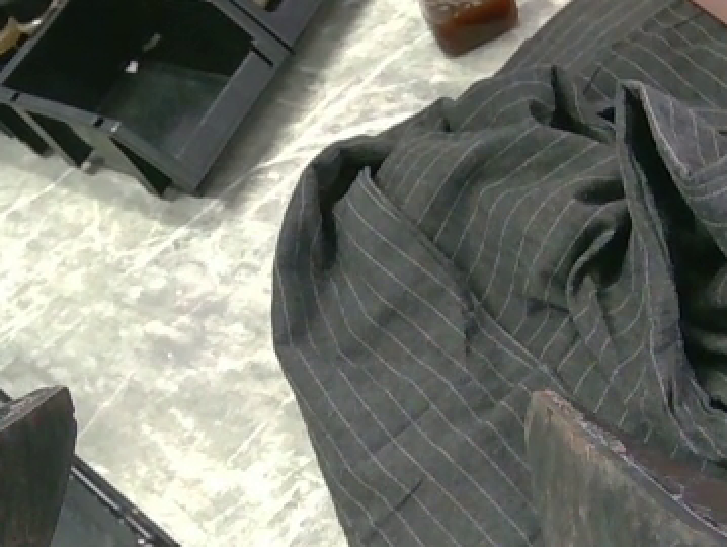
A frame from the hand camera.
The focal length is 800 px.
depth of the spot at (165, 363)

Approximately 479 mm.

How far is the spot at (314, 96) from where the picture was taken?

Approximately 554 mm.

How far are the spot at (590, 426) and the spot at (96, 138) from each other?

Approximately 464 mm.

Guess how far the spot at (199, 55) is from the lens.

Approximately 587 mm.

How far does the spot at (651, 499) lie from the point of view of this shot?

Approximately 92 mm.

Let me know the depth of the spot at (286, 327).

Approximately 407 mm.

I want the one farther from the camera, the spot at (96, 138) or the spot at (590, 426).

The spot at (96, 138).

